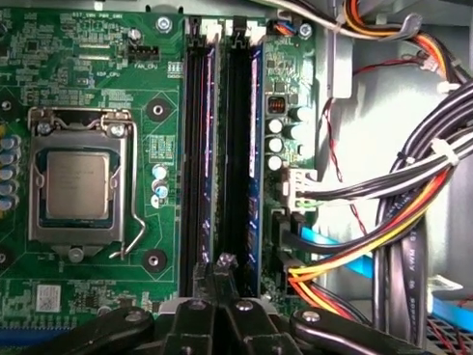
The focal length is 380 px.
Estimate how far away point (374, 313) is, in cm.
14.9
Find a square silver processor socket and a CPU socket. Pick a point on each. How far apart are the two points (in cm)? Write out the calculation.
Square silver processor socket: pixel (78, 176), depth ≈ 18.5 cm
CPU socket: pixel (82, 154), depth ≈ 18.5 cm
Offset across the image ≈ 1.0 cm
Depth offset = 18.5 - 18.5 = 0.0 cm
Straight-line distance = sqrt(offset across the image^2 + depth offset^2) = sqrt(1.0^2 + 0.0^2) = 1.0 cm
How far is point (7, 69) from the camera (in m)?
0.190
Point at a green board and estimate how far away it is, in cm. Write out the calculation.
Location: (63, 58)
Edges: (32, 9), (32, 327)
Size in the image = 327 - 9 = 318 px
Real size ≈ 15.9 cm
Distance from the camera = focal length * real size / size in the image = 380 * 15.9 / 318 = 19.0 cm
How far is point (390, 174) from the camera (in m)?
0.149
